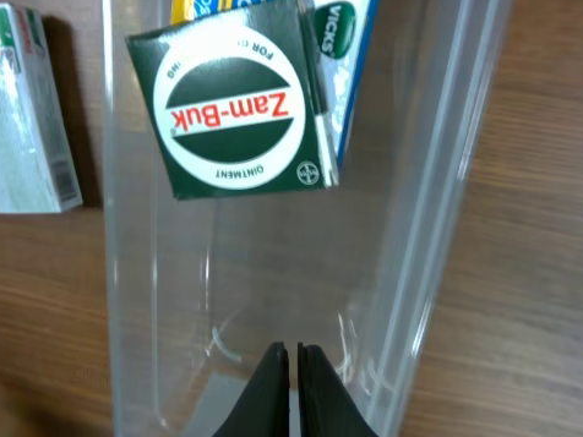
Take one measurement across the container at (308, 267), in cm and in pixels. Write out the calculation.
True size ~ 22.9 cm
Edges: (105, 216), (456, 216)
Size in pixels = 456 - 105 = 351 px
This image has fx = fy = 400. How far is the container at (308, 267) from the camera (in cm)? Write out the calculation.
Depth = focal length * true size / size in pixels = 400 * 22.9 / 351 = 26.1 cm
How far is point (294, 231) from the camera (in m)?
0.25
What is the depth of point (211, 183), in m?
0.15
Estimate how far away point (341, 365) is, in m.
0.28
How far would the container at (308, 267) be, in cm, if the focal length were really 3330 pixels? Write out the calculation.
Depth = focal length * true size / size in pixels = 3330 * 22.9 / 351 = 217.3 cm
